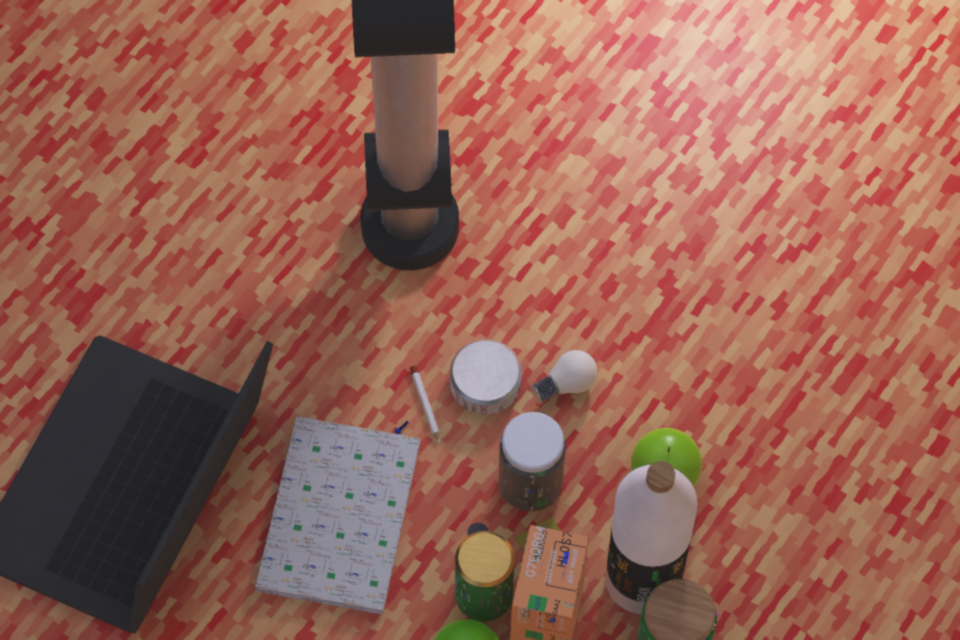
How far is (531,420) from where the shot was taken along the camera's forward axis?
3.09 metres

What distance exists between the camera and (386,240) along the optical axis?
329.4 cm

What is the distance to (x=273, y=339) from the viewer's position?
10.744 ft

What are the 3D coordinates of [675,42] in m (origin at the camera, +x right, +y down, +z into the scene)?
(0.247, -0.350, 3.457)

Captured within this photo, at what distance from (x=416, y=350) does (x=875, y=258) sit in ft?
1.87

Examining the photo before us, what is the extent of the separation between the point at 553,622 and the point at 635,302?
1.612 feet

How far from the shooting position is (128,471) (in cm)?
318.6

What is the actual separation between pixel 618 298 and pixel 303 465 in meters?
0.43

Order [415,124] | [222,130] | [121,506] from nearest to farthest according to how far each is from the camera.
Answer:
[415,124] → [121,506] → [222,130]

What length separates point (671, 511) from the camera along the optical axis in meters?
2.90

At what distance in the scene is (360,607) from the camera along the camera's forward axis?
3124 millimetres

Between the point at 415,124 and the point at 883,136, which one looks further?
the point at 883,136

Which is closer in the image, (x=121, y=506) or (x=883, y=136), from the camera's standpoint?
(x=121, y=506)

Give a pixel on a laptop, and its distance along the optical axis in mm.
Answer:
(120, 480), 3182 mm

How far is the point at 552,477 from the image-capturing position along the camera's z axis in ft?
10.18

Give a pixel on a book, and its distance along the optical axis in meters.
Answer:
[338,515], 3.162 meters

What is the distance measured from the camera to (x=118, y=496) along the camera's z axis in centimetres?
317.3

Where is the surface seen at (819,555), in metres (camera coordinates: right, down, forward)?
(0.391, 0.271, 3.159)

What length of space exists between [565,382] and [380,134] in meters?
0.40
